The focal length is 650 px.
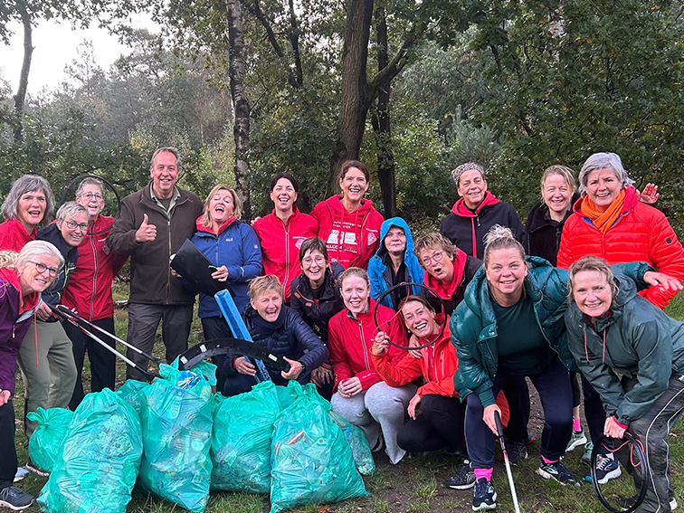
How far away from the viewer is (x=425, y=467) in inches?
162

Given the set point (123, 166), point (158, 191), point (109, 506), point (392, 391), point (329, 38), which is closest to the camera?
point (109, 506)

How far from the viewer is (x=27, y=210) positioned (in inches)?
159

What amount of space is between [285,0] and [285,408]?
978cm

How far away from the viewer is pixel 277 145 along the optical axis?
9.79m

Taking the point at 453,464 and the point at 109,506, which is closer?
the point at 109,506

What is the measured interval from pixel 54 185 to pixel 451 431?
19.3 feet

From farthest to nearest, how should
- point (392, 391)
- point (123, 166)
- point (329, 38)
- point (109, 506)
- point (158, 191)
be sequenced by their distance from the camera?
point (329, 38)
point (123, 166)
point (158, 191)
point (392, 391)
point (109, 506)

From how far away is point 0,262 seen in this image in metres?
3.35

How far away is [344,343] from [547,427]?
52.1 inches

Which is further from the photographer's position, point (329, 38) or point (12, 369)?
point (329, 38)

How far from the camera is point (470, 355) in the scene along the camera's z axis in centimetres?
352

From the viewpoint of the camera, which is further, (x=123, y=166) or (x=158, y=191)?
(x=123, y=166)

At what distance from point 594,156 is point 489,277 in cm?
114

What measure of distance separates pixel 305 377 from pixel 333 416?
477mm

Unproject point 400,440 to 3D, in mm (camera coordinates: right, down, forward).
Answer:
(357, 1142, 3993)

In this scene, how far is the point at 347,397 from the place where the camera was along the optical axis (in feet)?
13.3

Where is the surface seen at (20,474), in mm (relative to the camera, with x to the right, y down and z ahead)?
(-2047, 1386, 3937)

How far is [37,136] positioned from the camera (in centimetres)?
752

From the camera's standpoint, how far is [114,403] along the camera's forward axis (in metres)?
3.36

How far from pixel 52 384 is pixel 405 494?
2324mm

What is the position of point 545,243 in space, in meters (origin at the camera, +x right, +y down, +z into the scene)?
(1.45, -0.08, 4.76)

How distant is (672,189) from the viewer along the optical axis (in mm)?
8411
